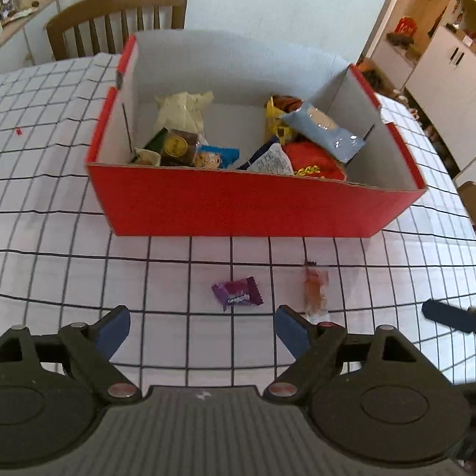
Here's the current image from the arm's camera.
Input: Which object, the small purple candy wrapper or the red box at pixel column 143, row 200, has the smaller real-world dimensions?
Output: the small purple candy wrapper
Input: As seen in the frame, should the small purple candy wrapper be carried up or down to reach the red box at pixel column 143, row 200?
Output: up
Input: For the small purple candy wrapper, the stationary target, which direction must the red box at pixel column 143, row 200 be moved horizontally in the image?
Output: right
